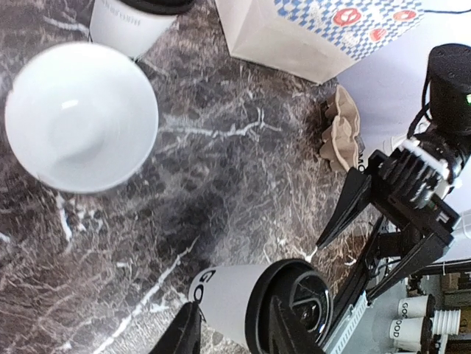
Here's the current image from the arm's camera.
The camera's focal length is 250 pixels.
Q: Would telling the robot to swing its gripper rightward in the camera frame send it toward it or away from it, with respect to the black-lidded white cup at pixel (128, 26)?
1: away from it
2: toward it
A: 1
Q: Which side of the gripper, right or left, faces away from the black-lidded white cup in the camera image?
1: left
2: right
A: 2
